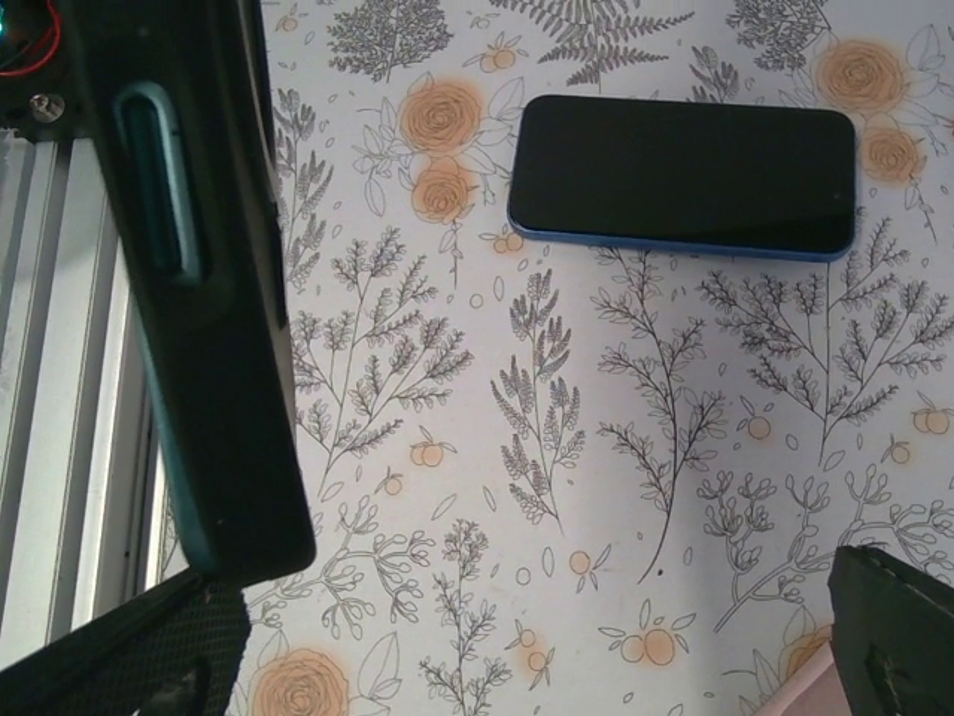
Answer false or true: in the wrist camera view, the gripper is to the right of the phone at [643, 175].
false
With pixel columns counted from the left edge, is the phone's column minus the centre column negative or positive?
positive
